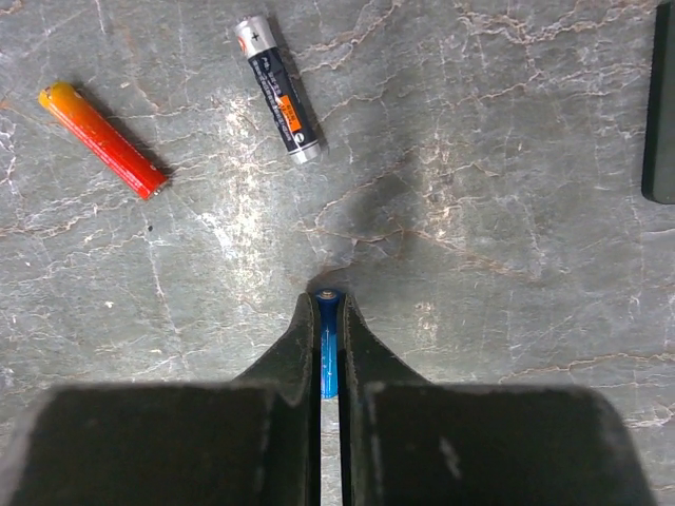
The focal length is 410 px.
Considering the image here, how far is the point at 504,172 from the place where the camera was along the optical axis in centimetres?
13.1

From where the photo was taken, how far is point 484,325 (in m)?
0.15

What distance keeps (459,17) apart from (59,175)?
0.463 feet

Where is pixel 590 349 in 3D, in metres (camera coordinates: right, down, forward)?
(0.095, 0.036, 0.152)

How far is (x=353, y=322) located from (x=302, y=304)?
0.086ft

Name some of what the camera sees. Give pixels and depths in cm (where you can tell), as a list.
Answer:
- red-orange battery [102, 140]: 12.8 cm
- blue battery [329, 353]

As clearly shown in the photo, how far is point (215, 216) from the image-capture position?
0.14 m

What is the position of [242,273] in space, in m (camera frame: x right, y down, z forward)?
(-0.034, 0.007, 0.152)

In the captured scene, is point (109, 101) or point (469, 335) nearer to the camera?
point (109, 101)

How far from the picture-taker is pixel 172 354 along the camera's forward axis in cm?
16.8

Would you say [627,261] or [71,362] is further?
[71,362]

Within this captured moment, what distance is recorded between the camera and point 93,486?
0.03 m

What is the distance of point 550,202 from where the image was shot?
5.25 inches

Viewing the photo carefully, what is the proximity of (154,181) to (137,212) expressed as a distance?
2.0 centimetres

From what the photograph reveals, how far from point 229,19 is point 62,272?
113 millimetres

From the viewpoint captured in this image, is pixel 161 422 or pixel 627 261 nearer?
pixel 161 422

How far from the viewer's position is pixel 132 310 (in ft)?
0.53

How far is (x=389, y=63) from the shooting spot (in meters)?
0.12
